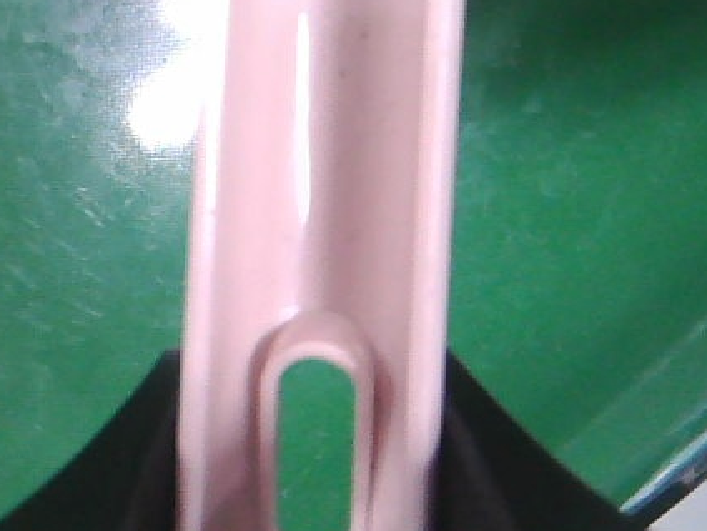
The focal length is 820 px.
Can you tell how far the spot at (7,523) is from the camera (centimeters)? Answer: Looks like 7.6 centimeters.
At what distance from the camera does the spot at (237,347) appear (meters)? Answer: Roughly 0.107 meters.
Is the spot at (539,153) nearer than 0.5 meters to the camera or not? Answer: Yes
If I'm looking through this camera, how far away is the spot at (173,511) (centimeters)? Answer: 7.7 centimeters, roughly.
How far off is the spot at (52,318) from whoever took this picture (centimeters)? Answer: The spot at (52,318) sits about 25.0 centimeters away.
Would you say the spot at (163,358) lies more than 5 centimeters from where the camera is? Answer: Yes
